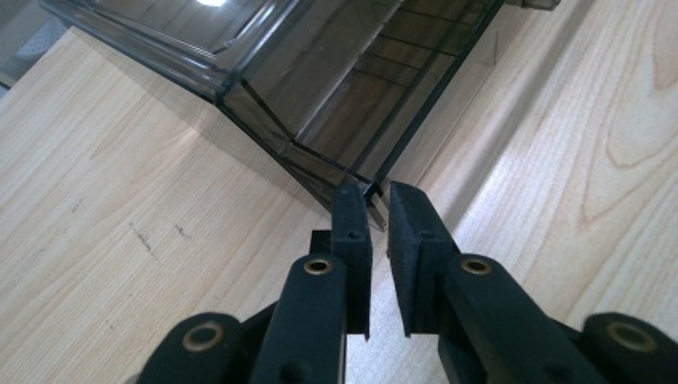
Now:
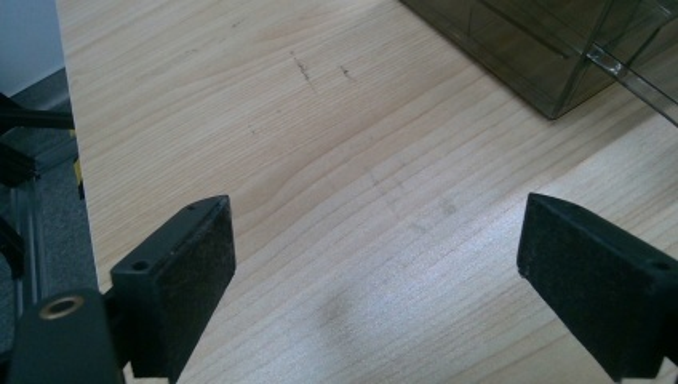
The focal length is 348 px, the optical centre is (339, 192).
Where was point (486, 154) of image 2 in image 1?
hidden
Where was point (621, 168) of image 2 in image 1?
hidden
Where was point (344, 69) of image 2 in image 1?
[179, 228]
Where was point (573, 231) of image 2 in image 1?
on the gripper
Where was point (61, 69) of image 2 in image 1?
out of view
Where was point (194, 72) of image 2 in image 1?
[45, 276]
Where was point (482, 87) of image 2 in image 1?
[297, 208]
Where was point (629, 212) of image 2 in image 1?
hidden
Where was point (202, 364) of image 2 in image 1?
out of view
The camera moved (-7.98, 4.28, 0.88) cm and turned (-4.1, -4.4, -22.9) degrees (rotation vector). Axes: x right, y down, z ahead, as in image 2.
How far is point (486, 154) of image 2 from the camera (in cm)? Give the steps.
Same point in image 1: hidden, so can't triangulate
Depth ≈ 15.9 cm
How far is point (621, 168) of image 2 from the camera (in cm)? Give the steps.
Same point in image 1: hidden, so can't triangulate
Depth ≈ 14.4 cm
